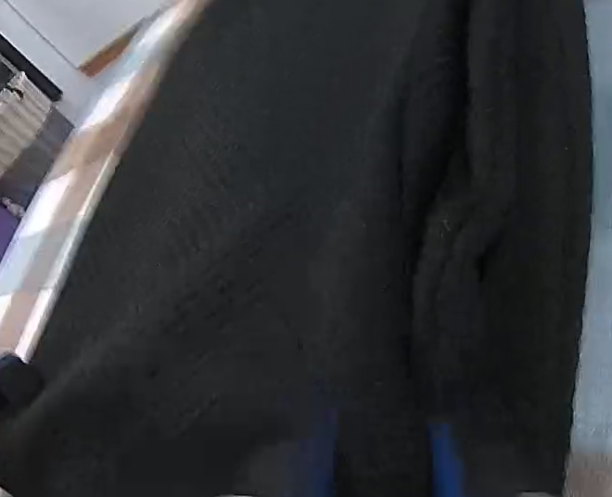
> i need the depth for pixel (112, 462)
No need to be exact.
21 centimeters
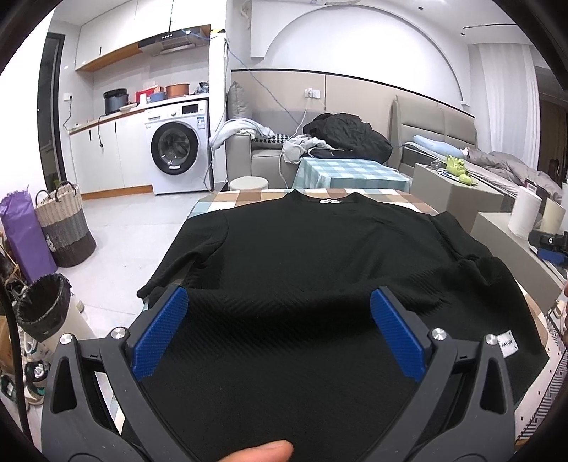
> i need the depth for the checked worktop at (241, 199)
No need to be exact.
72 centimeters
